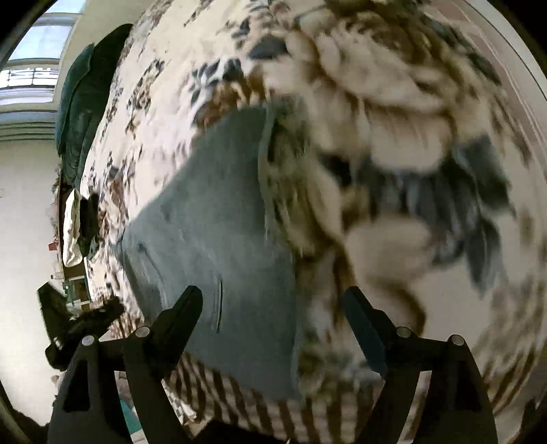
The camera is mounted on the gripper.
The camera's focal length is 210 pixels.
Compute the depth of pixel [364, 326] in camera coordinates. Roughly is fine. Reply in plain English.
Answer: Its depth is about 7 cm.
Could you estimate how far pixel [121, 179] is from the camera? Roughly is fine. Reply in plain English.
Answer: Pixel [121, 179] sits about 43 cm away.
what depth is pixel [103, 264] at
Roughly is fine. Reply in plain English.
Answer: Around 57 cm.
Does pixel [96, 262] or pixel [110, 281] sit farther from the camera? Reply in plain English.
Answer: Pixel [96, 262] is the farther one.
